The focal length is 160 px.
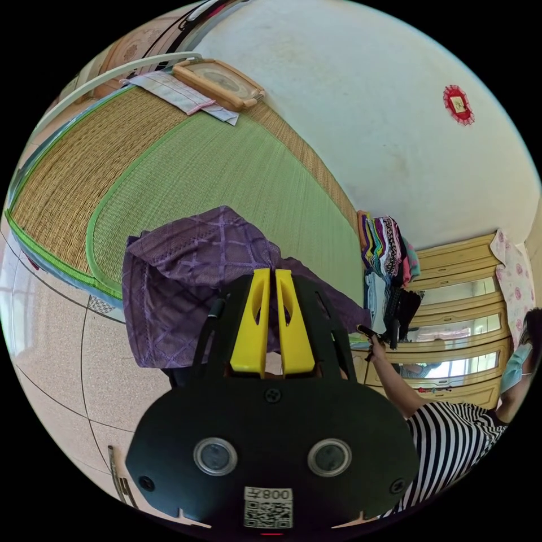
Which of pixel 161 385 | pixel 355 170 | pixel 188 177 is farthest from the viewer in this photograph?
pixel 355 170

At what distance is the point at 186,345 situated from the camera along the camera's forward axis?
26.1 centimetres

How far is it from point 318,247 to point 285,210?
0.849 feet

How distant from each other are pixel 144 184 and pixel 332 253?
0.91m

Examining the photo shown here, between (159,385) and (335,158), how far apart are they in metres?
2.04

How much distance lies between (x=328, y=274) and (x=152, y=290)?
769mm

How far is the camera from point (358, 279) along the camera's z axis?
3.883ft

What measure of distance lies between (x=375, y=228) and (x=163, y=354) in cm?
172.6

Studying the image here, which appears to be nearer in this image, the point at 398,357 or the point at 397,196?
the point at 397,196

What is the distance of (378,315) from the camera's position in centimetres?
118.6

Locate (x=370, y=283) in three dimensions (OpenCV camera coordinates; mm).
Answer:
(826, 66, 1214)

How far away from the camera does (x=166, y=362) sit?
241mm

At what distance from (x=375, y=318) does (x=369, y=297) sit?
190 millimetres

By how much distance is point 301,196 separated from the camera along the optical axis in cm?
73.7

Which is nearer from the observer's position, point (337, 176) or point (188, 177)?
point (188, 177)

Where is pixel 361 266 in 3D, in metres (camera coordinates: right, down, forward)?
(0.776, -0.087, 1.285)

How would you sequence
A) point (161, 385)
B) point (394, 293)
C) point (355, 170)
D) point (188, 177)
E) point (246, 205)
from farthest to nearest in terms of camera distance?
1. point (394, 293)
2. point (355, 170)
3. point (161, 385)
4. point (246, 205)
5. point (188, 177)

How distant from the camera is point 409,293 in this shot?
1379 millimetres

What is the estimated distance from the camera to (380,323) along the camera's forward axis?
126.6 cm

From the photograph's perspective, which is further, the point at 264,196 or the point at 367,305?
the point at 367,305

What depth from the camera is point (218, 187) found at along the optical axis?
0.42m

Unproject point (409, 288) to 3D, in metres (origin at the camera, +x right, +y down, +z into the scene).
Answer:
(1.829, 0.173, 1.687)

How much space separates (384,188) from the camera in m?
1.13
